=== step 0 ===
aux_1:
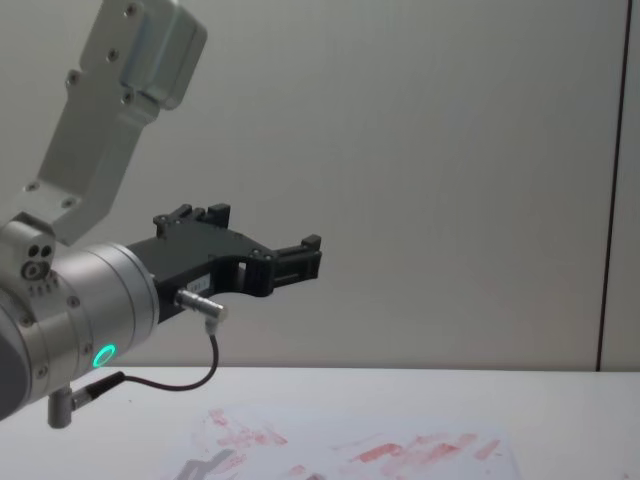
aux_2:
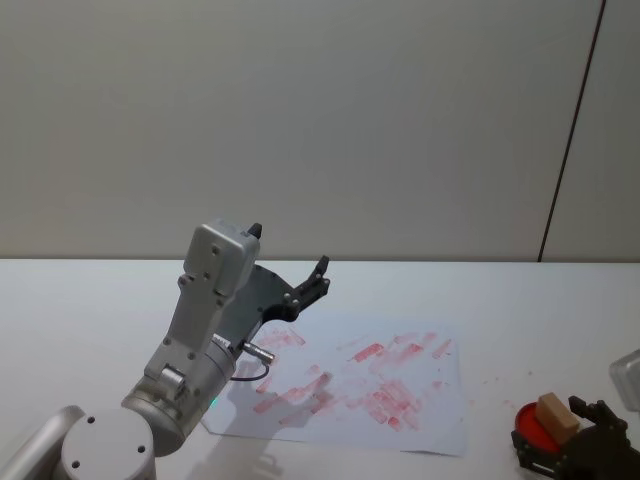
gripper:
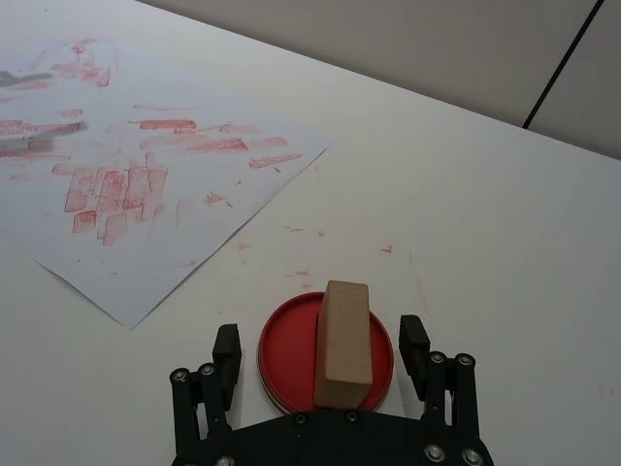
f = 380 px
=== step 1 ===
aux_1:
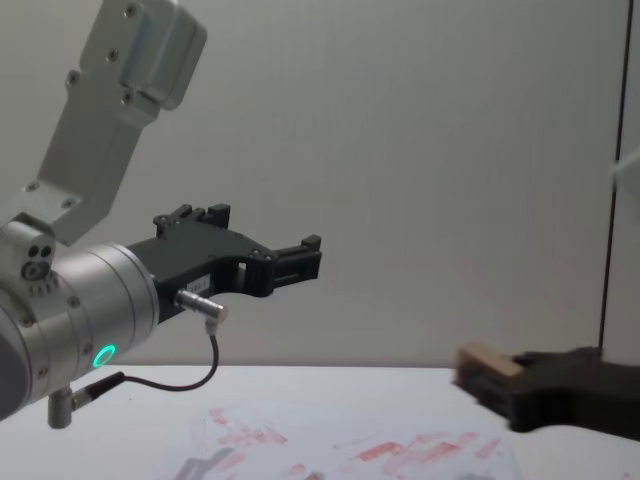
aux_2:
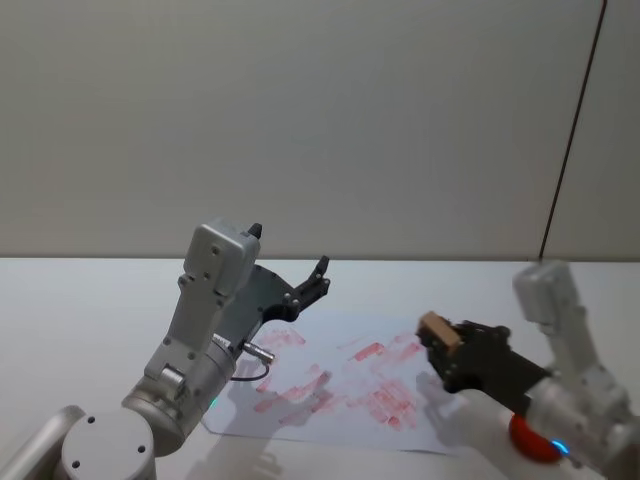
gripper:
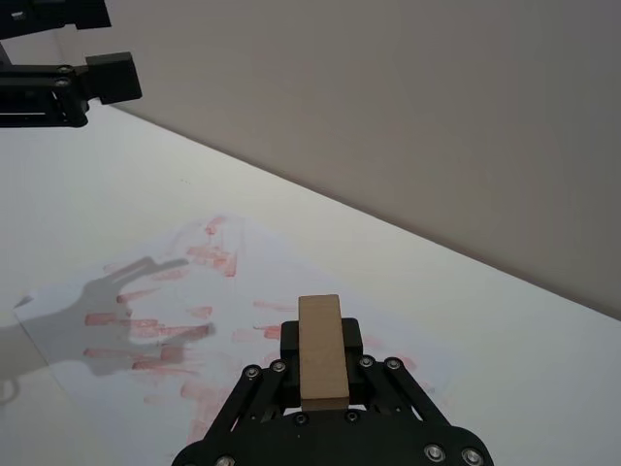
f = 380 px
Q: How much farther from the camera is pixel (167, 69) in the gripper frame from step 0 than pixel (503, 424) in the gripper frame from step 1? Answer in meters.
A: 0.112 meters
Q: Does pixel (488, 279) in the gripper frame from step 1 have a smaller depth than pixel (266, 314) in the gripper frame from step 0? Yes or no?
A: no
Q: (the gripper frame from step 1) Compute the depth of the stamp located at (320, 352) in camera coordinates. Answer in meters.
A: 0.142 meters
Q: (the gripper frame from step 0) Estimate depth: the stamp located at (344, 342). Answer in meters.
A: 0.150 meters
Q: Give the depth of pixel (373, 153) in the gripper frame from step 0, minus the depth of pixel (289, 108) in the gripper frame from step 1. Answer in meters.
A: -0.161 meters
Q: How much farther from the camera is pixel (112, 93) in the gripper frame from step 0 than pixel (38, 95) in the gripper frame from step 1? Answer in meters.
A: 0.157 meters
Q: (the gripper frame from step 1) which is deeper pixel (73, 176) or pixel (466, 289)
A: pixel (73, 176)
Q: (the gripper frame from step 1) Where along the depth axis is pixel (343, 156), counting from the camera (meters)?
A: 0.456 meters
